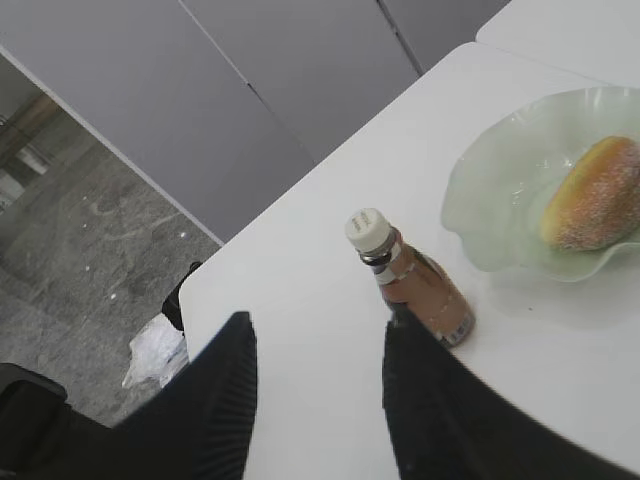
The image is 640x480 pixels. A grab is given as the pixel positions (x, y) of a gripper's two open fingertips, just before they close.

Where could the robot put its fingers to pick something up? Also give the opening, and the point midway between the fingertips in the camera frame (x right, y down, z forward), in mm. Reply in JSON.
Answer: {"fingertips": [[345, 275], [415, 218]], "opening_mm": 72, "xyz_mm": [47, 22, 391]}

